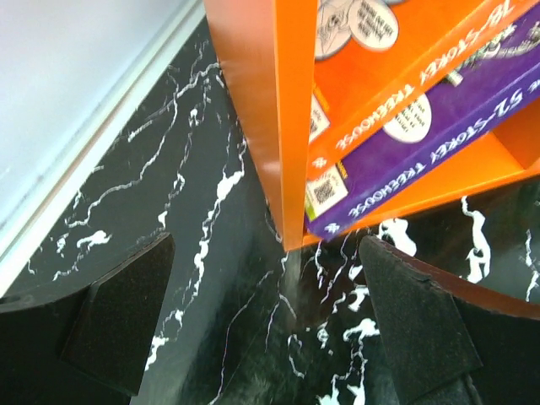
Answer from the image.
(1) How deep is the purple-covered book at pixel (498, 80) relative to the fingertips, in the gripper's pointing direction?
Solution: roughly 5.2 centimetres
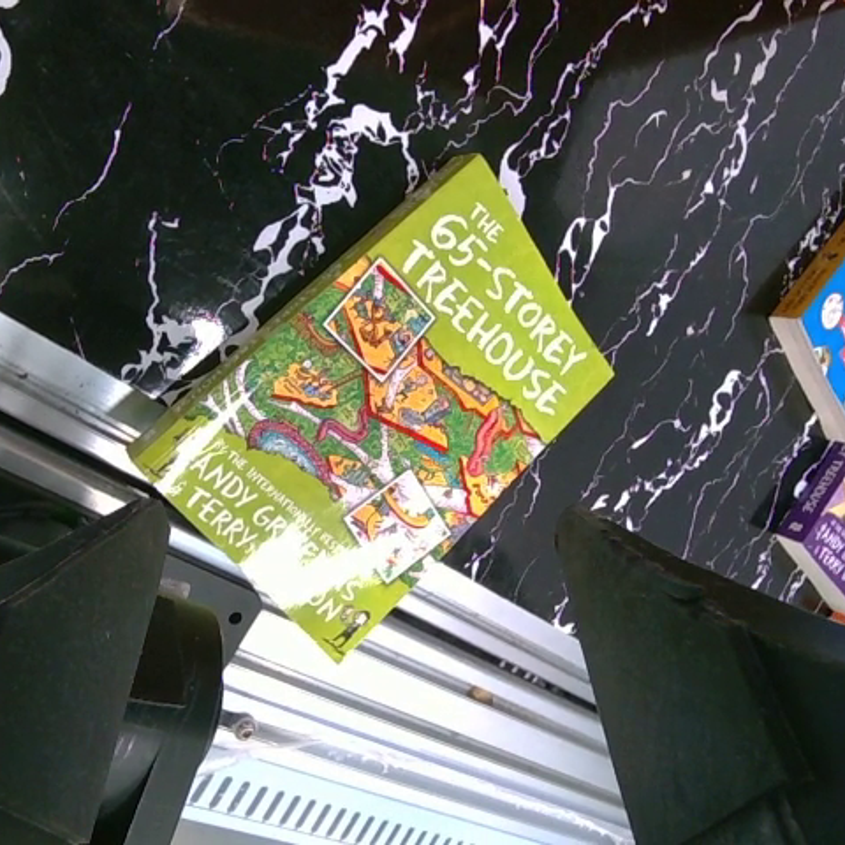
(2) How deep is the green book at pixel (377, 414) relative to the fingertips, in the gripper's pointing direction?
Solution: roughly 11.8 centimetres
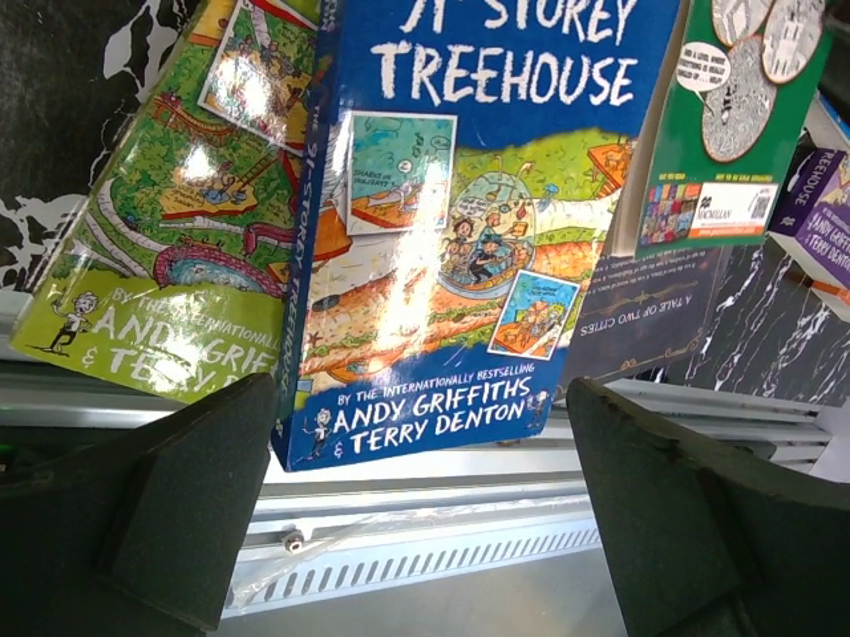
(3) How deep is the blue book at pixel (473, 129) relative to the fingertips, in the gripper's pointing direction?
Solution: roughly 8.2 centimetres
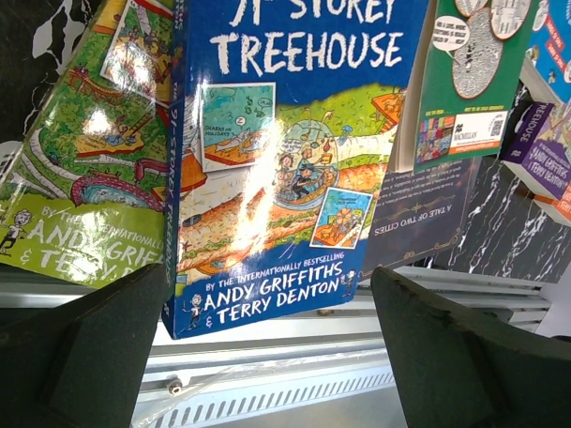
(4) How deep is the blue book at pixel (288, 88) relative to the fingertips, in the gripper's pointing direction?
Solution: roughly 8.2 centimetres
